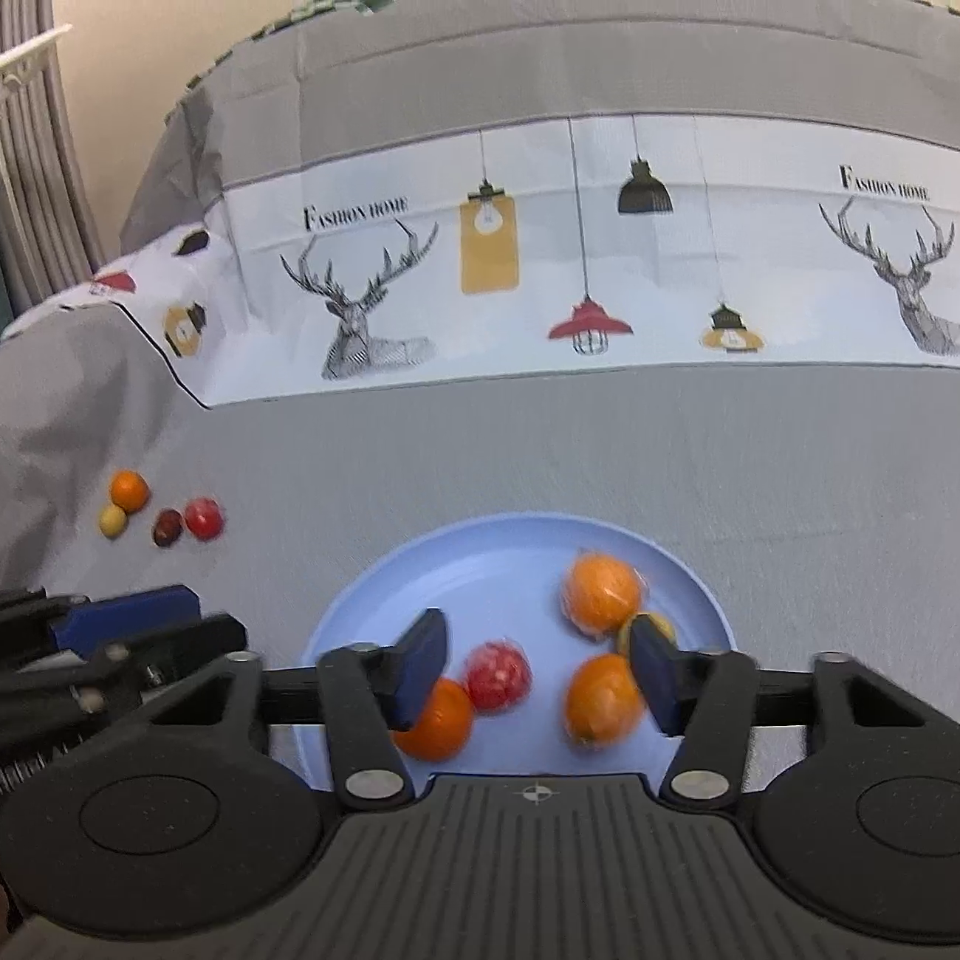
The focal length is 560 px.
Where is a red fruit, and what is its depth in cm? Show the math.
Pixel: (496, 678)
Endpoints: (481, 644), (511, 706)
Apparent size = √((511 − 481)² + (706 − 644)²) = 69 px
Actual size ≈ 3.1 cm
Distance from the camera = focal length × actual size / apparent size = 560 × 3.1 / 69 = 25.2 cm
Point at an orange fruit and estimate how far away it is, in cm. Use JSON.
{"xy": [442, 728], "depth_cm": 20.6}
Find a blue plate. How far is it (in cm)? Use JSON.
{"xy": [492, 571], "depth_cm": 30.5}
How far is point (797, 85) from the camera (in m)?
0.451
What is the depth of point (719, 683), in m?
0.085
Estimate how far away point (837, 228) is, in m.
0.494
